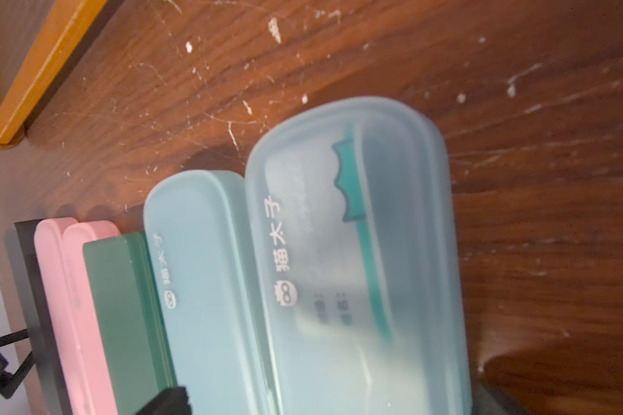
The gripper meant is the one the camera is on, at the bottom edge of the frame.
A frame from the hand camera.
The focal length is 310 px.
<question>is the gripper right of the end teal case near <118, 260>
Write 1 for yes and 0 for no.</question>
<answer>1</answer>
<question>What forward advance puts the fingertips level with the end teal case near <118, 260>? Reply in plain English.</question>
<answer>0.091 metres along the approach axis.</answer>
